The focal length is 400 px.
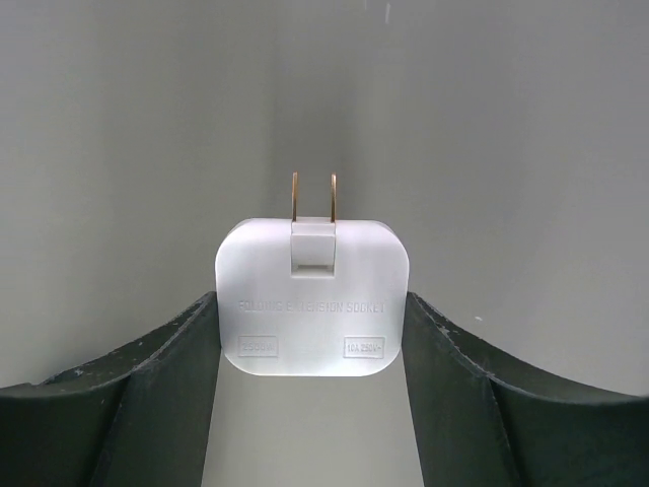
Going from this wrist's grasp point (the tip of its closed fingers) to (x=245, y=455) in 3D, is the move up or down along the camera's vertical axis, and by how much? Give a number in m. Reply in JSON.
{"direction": "down", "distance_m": 0.107}

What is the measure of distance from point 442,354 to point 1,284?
22.9cm

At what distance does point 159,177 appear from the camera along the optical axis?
0.655ft

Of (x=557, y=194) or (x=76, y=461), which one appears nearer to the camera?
(x=76, y=461)

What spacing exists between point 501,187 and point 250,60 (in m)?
0.144

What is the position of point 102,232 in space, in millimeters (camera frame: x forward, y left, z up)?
(204, 115, 7)

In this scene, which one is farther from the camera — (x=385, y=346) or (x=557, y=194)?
(x=557, y=194)

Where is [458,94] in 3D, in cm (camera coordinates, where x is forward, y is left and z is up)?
(19.9, -6.8, 7.7)

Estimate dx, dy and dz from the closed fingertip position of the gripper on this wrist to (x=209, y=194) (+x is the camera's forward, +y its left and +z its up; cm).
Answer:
(5.4, 5.5, 4.7)

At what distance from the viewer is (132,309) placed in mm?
215

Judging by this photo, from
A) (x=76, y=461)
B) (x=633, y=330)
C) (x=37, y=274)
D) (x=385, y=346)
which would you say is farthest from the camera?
(x=633, y=330)

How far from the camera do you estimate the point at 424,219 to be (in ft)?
0.699

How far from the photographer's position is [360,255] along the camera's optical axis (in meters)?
0.130

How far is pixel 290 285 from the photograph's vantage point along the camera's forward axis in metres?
0.132

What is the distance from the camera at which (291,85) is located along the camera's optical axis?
0.634 feet

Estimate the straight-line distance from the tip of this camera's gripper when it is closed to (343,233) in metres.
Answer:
0.033

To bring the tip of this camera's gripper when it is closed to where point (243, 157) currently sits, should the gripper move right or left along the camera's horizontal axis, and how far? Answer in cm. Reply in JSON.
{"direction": "left", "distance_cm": 3.7}

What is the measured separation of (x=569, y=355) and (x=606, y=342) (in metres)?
0.024

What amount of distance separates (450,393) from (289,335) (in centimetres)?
6.3

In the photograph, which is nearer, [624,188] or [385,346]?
[385,346]

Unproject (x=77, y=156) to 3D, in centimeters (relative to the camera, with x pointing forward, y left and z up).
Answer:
(19.5, 12.2, 4.5)

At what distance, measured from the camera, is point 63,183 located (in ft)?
0.648

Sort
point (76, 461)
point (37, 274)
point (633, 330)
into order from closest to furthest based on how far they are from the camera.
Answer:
point (76, 461) < point (37, 274) < point (633, 330)

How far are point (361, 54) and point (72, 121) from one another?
14.4 centimetres

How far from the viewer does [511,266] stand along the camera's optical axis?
0.730 feet

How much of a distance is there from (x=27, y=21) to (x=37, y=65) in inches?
0.72

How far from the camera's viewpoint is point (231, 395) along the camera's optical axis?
0.758 ft
